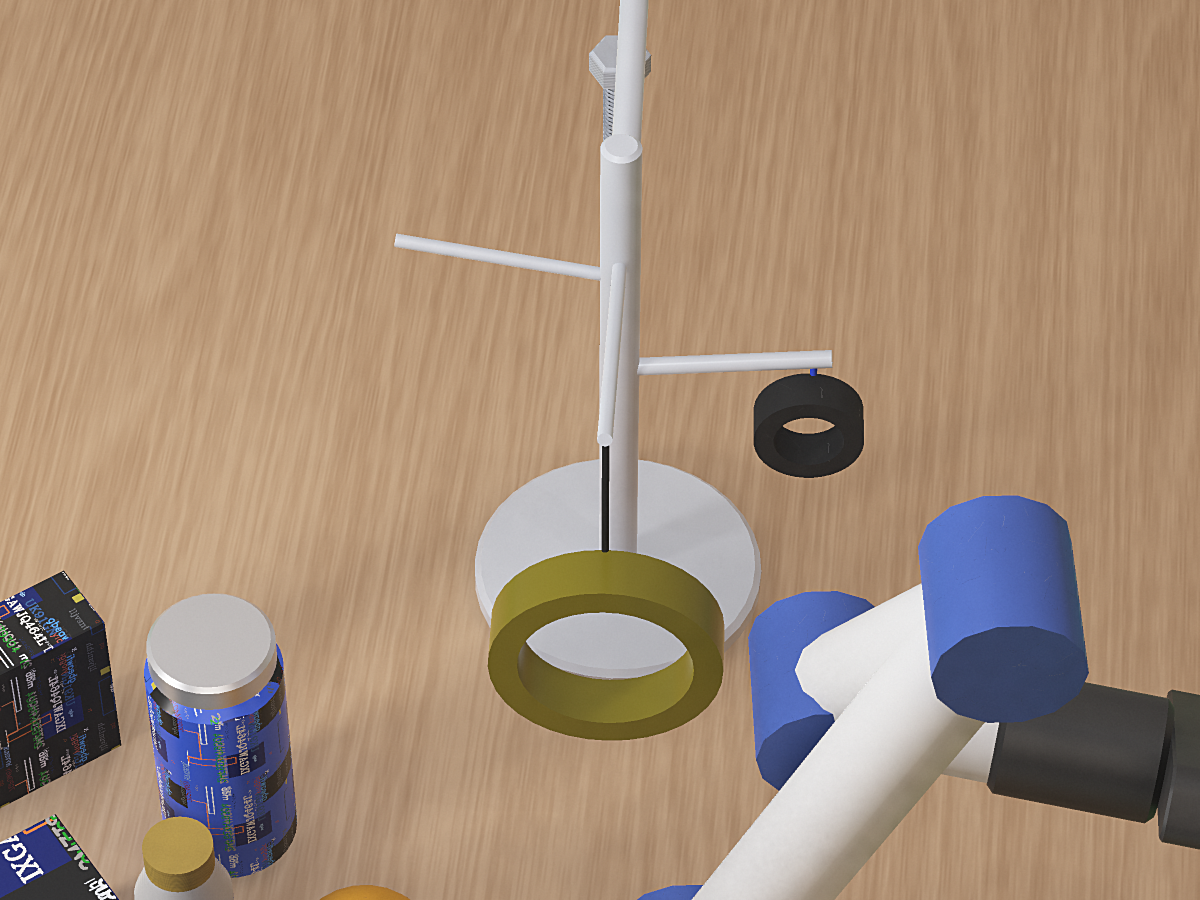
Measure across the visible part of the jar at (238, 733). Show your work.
Real size ~ 5.9 cm
Endpoints: (152, 741), (288, 729)
Size in pixels = sqrt((288 - 152)**2 + (741 - 729)**2) = 137 px
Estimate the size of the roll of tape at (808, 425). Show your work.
Real size ~ 4.9 cm
Endpoints: (754, 425), (863, 425)
Size in pixels = 863 - 754 = 109 px
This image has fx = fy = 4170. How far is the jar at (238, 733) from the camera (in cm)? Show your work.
Depth = focal length * real size / size in pixels = 4170 * 5.9 / 137 = 179.6 cm
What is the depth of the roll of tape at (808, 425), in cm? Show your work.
Depth = focal length * real size / size in pixels = 4170 * 4.9 / 109 = 187.5 cm
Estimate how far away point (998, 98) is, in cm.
221.8
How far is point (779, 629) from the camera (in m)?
1.66
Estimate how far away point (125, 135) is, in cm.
219.8
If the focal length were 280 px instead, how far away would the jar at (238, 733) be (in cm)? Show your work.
Depth = focal length * real size / size in pixels = 280 * 5.9 / 137 = 12.1 cm
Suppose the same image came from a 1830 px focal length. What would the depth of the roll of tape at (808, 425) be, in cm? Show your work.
Depth = focal length * real size / size in pixels = 1830 * 4.9 / 109 = 82.3 cm
